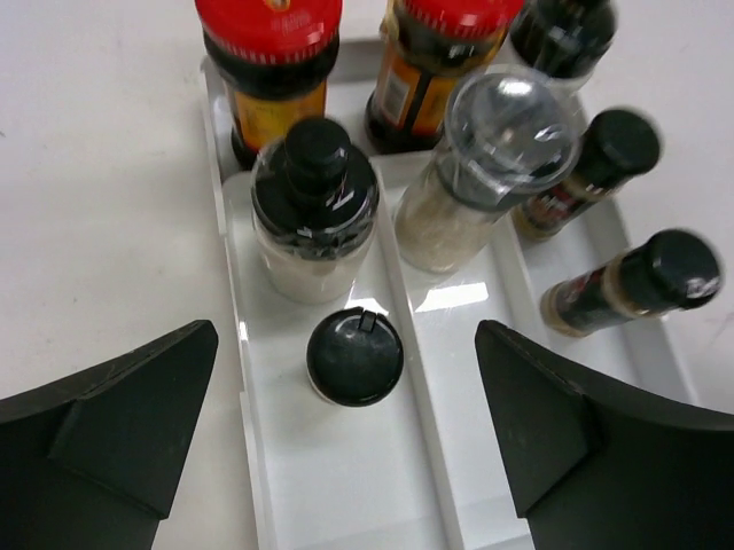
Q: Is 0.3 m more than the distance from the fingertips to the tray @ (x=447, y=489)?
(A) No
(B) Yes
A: (B) Yes
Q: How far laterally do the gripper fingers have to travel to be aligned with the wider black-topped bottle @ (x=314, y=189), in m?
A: 0.013 m left
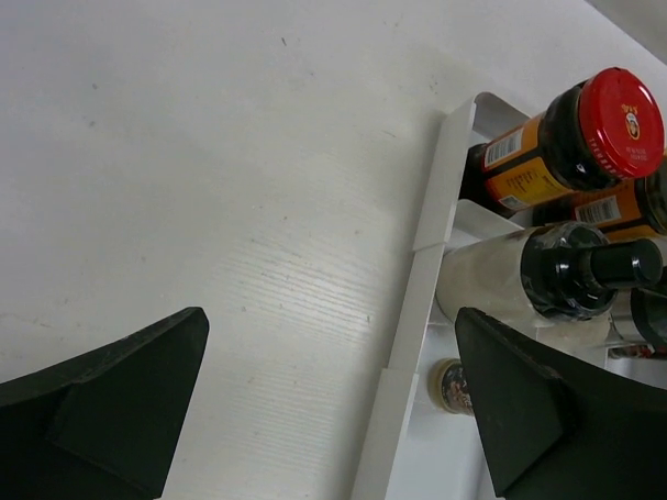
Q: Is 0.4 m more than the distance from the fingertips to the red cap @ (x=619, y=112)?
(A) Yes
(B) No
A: (A) Yes
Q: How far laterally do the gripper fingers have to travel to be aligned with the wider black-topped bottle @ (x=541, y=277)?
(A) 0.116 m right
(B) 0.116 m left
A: (A) 0.116 m right
